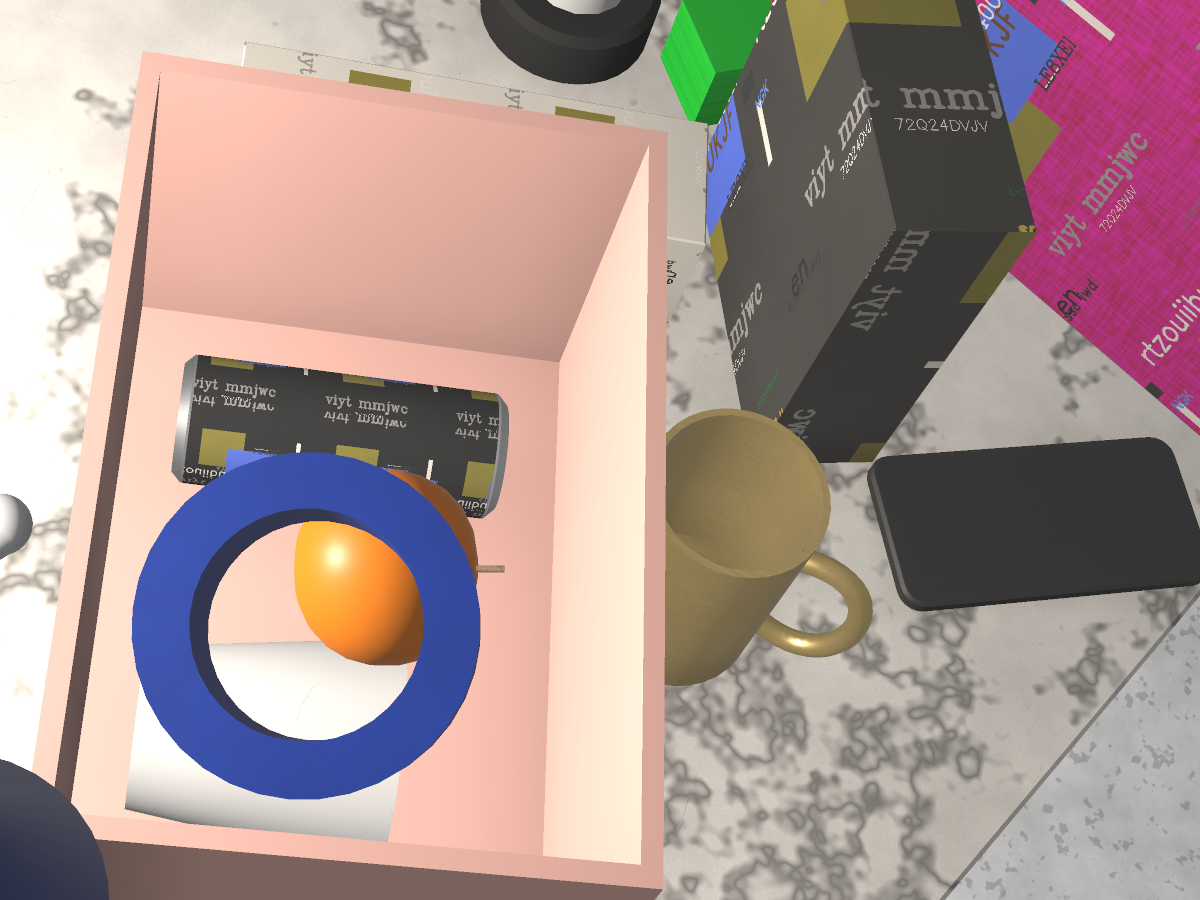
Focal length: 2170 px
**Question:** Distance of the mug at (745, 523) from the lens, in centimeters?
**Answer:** 91.5

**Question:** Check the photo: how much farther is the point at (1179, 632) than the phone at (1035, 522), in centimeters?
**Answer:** 76.9

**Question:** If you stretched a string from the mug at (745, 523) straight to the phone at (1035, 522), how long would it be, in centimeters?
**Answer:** 15.3

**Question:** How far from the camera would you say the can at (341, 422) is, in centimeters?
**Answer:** 87.6

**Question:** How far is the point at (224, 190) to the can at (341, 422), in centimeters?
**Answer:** 10.4

